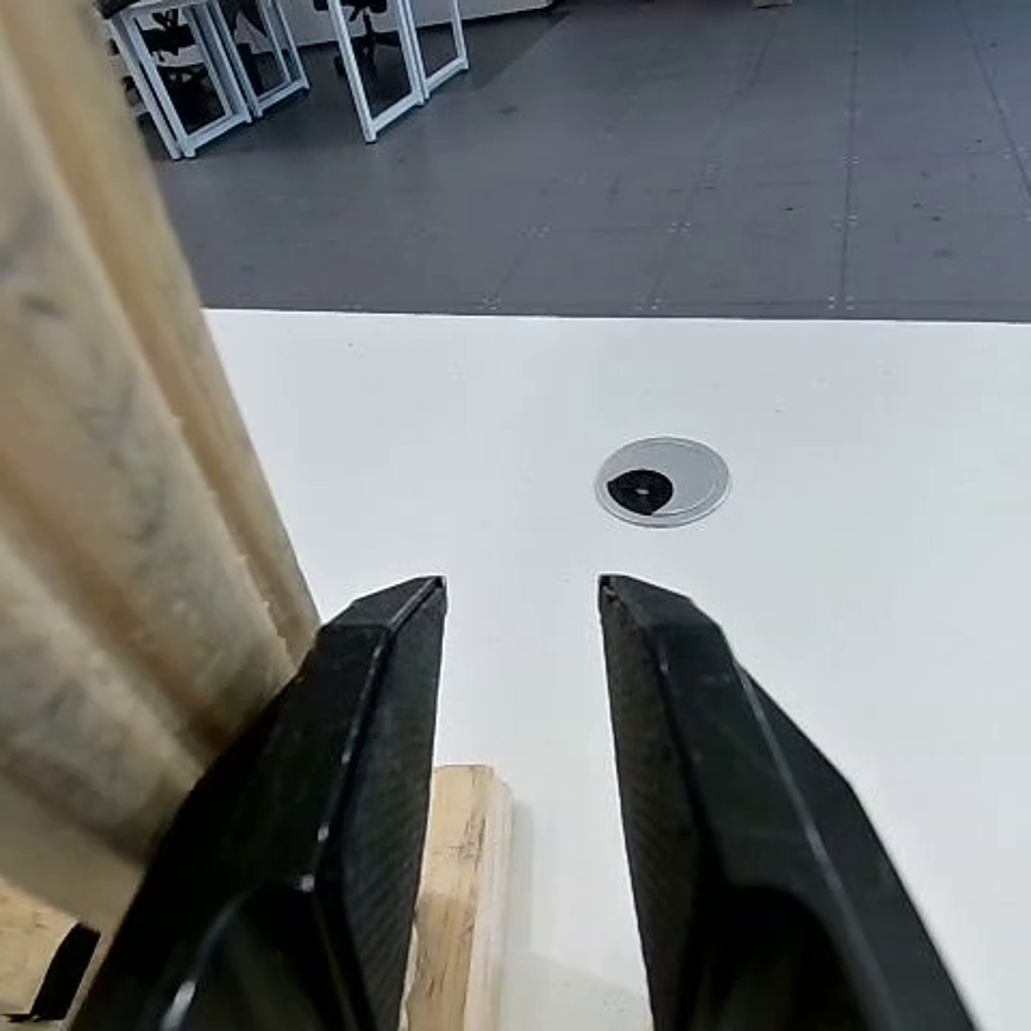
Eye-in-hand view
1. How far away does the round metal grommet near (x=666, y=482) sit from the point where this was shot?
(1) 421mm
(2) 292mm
(2) 292mm
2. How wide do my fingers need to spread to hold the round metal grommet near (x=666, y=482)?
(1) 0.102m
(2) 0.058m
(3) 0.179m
(2) 0.058m
